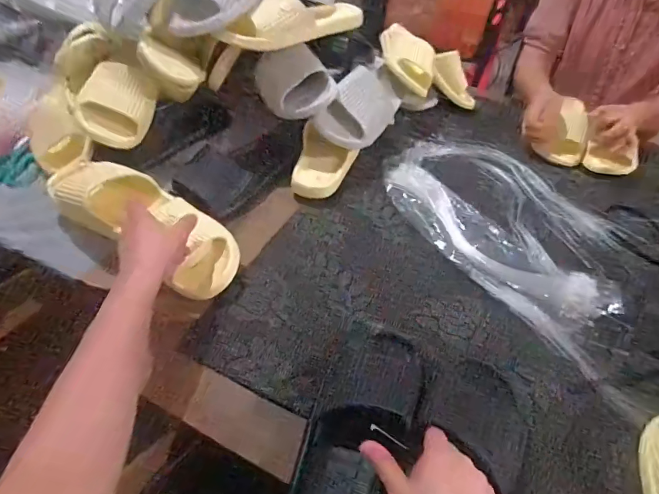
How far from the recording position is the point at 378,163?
2.613ft

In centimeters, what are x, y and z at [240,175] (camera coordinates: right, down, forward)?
(-15.1, -12.1, 73.2)

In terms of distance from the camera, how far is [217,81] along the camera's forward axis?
74.8cm

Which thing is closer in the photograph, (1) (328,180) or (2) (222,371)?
(2) (222,371)

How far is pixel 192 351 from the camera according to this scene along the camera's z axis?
20.63 inches

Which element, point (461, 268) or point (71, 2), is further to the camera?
point (71, 2)

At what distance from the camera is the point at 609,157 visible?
2.648 feet

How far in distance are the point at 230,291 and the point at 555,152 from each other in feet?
2.285

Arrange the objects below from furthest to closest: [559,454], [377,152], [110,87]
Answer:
[377,152] → [110,87] → [559,454]

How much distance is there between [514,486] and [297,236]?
43.3 cm

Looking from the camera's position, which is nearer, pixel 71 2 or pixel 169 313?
pixel 169 313

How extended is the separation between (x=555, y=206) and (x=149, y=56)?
72.2cm

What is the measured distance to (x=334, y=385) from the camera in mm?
503

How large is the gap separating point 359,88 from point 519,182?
0.345 meters

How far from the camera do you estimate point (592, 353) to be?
56.2cm

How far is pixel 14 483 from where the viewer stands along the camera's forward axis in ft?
1.133

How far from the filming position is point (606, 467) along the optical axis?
466 millimetres

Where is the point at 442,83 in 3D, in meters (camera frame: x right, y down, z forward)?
(0.251, -0.363, 0.934)

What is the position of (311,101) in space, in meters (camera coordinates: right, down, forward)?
(-0.031, -0.253, 0.740)

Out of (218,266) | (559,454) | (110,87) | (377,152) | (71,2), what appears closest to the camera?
(559,454)

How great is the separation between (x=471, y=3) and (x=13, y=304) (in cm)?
219.6

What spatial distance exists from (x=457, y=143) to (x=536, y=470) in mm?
604

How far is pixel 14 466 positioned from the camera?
352mm
